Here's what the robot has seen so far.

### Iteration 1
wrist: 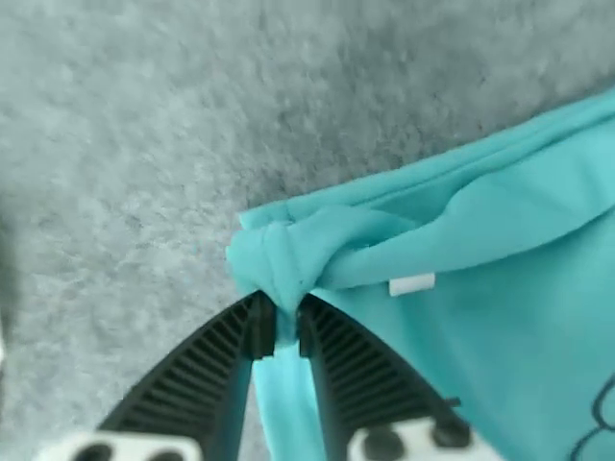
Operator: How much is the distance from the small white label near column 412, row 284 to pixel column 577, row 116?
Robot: ~7.5cm.
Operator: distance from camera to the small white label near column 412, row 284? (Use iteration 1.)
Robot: ~14.5cm.

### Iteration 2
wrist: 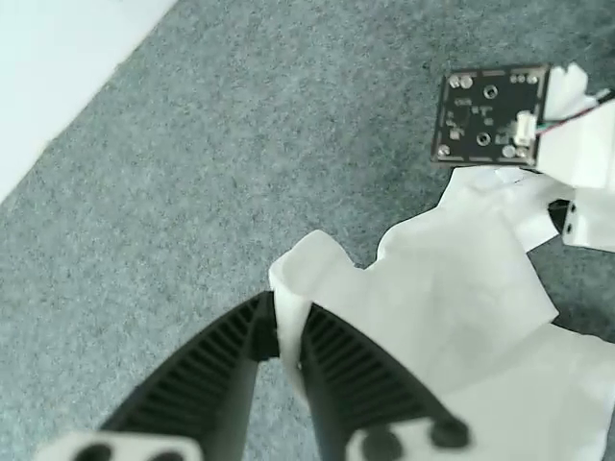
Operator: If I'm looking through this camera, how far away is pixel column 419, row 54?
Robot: ~33.0cm.
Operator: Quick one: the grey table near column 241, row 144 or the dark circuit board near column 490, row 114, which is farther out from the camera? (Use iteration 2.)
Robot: The grey table.
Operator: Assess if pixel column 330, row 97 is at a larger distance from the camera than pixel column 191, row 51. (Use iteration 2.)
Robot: No.
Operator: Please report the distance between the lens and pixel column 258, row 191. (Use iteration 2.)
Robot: ~35.6cm.
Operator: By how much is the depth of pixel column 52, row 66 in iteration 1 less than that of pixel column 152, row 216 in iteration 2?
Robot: 21.6cm.
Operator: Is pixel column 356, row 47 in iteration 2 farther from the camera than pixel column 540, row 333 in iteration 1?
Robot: Yes.
